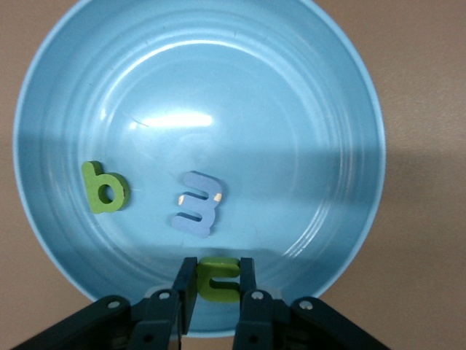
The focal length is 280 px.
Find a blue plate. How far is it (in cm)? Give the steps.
Position in the image: (255, 87)
Edge pixels: (13, 152), (385, 152)
Apparent span = 385 - 13 = 372 px
Actual span ~ 19.8 cm
Distance = focal length * actual span / apparent span = 280 * 19.8 / 372 = 14.9 cm
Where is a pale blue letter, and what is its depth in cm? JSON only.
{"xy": [197, 205], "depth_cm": 16.8}
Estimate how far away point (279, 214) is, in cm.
17.1
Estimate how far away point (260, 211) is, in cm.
17.2
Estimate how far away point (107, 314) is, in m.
0.103
